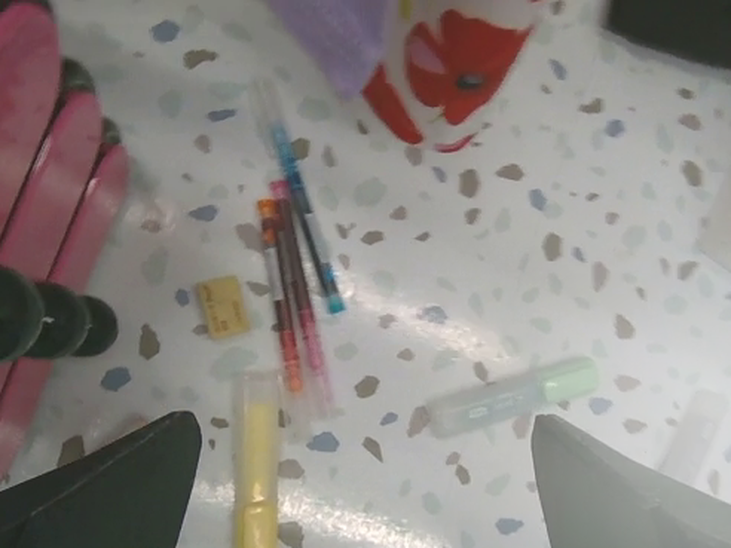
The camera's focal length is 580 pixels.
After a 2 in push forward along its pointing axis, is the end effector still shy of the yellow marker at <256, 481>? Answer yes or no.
yes
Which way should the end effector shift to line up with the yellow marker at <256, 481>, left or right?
left
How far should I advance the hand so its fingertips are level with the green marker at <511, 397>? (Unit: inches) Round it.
5
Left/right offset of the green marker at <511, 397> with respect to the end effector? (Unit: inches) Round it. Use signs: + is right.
3
